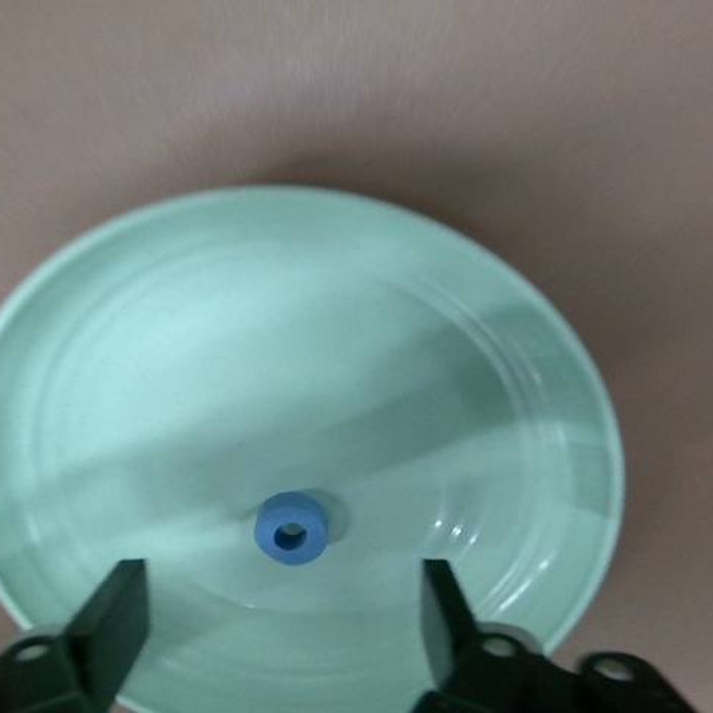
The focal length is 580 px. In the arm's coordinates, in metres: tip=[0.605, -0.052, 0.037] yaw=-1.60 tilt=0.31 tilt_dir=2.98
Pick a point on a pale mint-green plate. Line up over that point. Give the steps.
Pale mint-green plate: pixel (214, 329)
Going straight down, the gripper lands at: (293, 516)
Offset right in the picture ≈ -0.022 m
Offset up in the picture ≈ 0.064 m
Picture right, in the arm's axes = (cos(yaw), sin(yaw)) = (cos(-1.60), sin(-1.60)) = (-0.029, -1.000)
Picture up, in the arm's axes = (-sin(yaw), cos(yaw)) = (1.000, -0.029)
Move = offset right * picture right + offset up * picture up = -0.022 * (-0.029, -1.000) + 0.064 * (1.000, -0.029) = (0.065, 0.020) m
Goal = tip + move = (0.605, -0.052) + (0.065, 0.020) = (0.670, -0.032) m
Distance to move = sqrt(0.065^2 + 0.020^2) = 0.068 m
Lined up already (within 0.02 m)? 0.068 >= 0.02, so no
